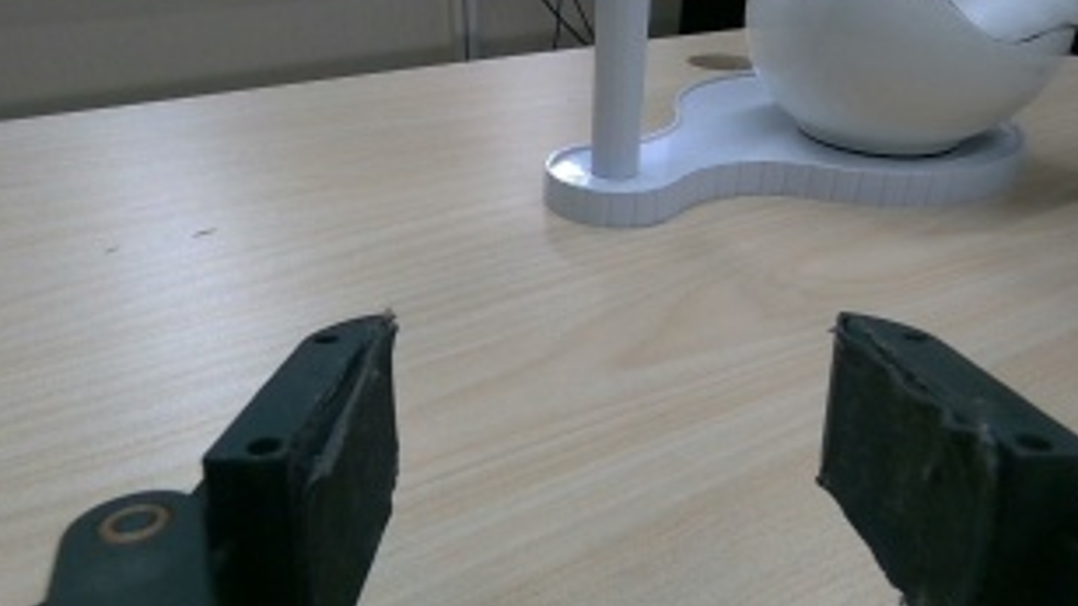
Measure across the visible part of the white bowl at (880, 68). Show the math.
Physical size ≈ 11.6 cm
Edges: (751, 4), (1013, 113)
Size in pixels = √((1013 - 751)² + (113 - 4)²) = 284 px
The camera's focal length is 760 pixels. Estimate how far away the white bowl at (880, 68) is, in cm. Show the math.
Depth = focal length · physical size / size in pixels = 760 · 11.6 / 284 = 31.0 cm
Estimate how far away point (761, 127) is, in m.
0.36
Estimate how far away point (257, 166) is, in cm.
34.8
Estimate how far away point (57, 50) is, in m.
1.23
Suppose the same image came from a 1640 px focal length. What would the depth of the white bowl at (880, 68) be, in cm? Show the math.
Depth = focal length · physical size / size in pixels = 1640 · 11.6 / 284 = 67.0 cm
